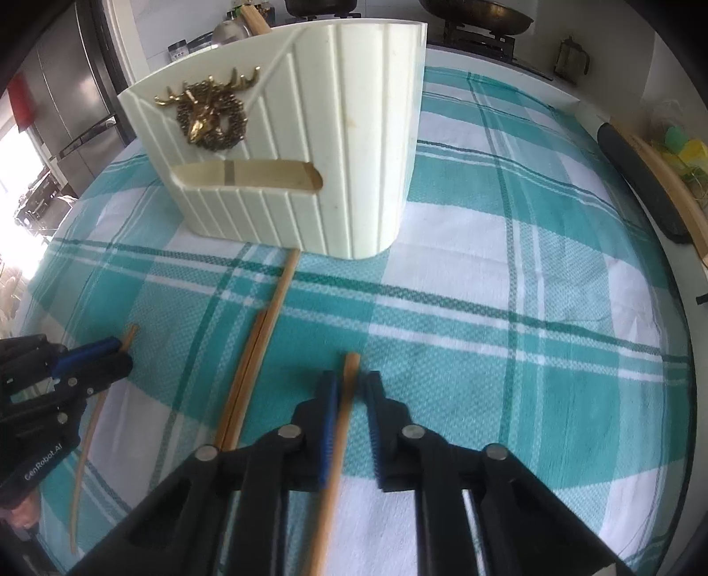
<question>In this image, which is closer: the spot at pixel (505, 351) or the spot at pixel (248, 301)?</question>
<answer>The spot at pixel (505, 351)</answer>
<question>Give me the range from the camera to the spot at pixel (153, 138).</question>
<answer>9.5 centimeters</answer>
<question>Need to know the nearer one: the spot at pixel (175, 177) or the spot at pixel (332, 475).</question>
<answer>The spot at pixel (332, 475)</answer>
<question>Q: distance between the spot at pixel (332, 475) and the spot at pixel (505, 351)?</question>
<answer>10.5 centimeters</answer>
